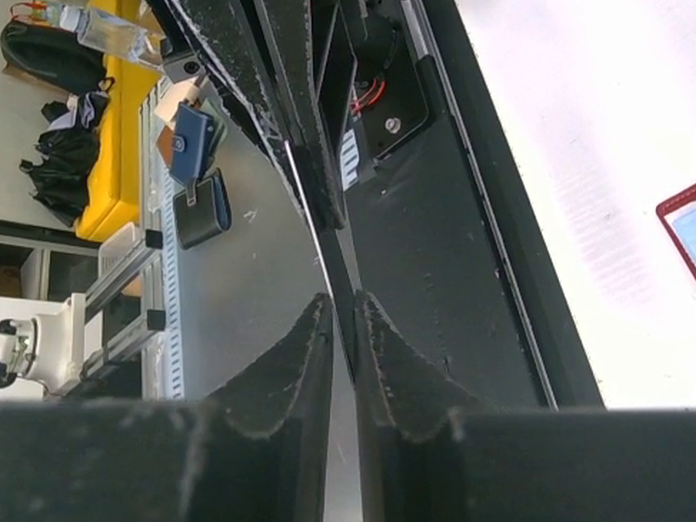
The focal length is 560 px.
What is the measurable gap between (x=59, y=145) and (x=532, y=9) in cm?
247.5

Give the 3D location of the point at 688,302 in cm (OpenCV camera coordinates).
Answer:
(18.4, 2.2, 29.9)

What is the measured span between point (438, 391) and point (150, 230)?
0.786 m

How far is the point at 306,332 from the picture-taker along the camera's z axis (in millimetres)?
111

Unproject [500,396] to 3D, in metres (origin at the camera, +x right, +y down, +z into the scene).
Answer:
(0.101, 0.089, 0.371)

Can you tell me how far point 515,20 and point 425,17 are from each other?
3.84 inches

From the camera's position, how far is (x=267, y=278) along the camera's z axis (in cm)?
59.4

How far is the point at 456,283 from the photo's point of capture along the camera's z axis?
411 millimetres

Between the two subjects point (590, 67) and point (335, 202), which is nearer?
point (335, 202)

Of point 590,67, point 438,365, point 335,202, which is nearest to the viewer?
point 335,202

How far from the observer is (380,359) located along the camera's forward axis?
9.7 cm

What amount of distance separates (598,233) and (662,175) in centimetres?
4.9

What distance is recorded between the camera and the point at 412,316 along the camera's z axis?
437mm

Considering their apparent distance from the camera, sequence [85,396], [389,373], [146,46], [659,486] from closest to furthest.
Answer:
1. [659,486]
2. [389,373]
3. [146,46]
4. [85,396]

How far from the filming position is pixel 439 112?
447mm

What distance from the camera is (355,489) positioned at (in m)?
0.456

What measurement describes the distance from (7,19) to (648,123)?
304.5 centimetres

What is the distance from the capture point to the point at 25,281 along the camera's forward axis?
8.495ft

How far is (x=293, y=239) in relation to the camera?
571mm

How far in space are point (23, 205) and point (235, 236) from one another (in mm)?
2209

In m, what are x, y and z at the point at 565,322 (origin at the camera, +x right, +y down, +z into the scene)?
(0.136, 0.038, 0.350)

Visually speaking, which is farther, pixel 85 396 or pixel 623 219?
pixel 85 396
